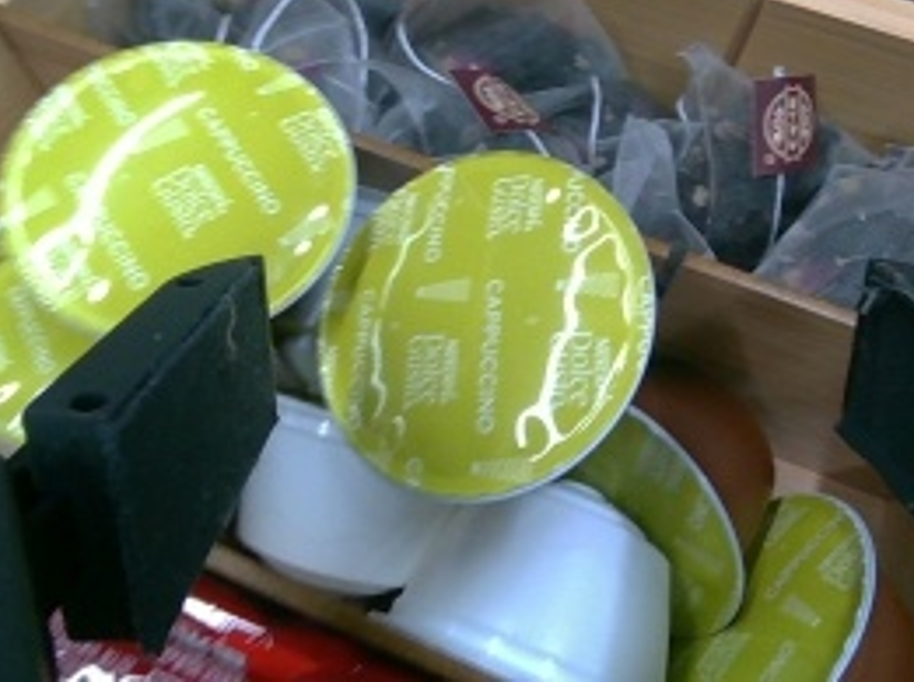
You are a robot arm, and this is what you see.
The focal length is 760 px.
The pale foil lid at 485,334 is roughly 5.3 centimeters across.
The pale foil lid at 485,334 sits 11.1 centimeters from the camera.
